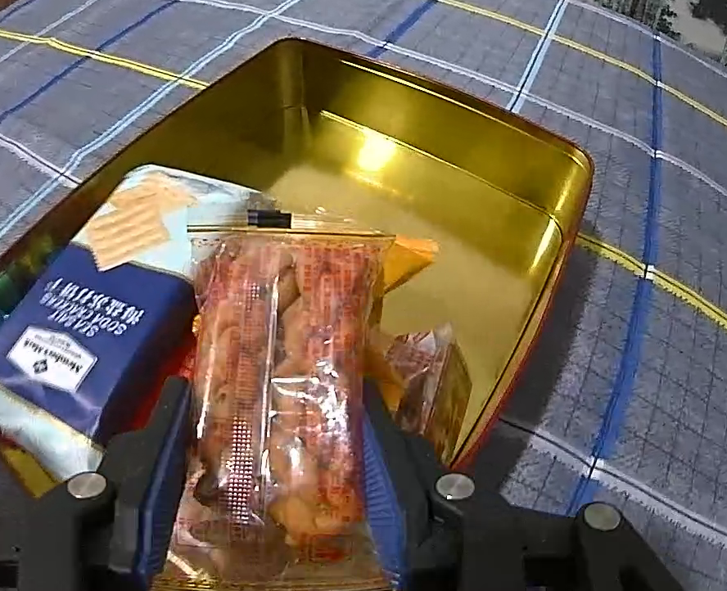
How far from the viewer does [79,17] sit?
1.193 ft

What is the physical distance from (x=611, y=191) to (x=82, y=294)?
269 millimetres

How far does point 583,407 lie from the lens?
192mm

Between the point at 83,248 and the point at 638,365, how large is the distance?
23.3cm

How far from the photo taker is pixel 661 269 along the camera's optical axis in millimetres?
234

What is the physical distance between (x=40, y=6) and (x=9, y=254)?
0.42 meters

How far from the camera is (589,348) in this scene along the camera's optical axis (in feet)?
0.68

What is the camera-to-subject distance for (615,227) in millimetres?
248

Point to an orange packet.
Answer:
(410, 252)

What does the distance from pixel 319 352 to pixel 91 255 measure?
9.5cm

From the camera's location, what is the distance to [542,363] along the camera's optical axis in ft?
0.66

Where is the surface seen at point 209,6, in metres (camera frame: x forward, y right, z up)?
(0.365, -0.123, 0.248)

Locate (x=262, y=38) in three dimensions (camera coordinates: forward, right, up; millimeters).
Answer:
(333, -70, 190)

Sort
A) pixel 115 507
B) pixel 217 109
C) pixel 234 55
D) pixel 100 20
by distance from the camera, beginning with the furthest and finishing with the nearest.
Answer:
pixel 100 20, pixel 234 55, pixel 217 109, pixel 115 507

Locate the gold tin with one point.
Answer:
(443, 117)

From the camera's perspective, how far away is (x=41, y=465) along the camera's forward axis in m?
0.12

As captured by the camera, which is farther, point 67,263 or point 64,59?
point 64,59

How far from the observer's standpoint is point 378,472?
9.0 cm

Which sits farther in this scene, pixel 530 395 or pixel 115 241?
pixel 530 395
